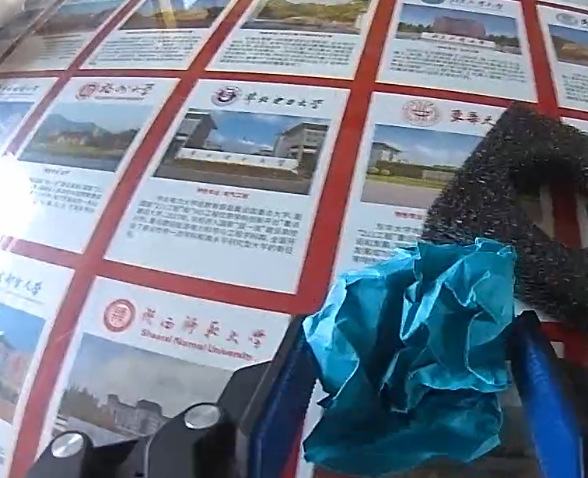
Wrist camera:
Compute the norm of the vector from pixel (544, 265) to pixel (297, 344). Answer in mm.
71mm

Compute the norm of the vector from pixel (120, 274) to pixel (330, 270). Answer in mm.
74mm

Compute the norm of the vector from pixel (335, 245) to pixel (218, 337). Answer in mm.
48mm

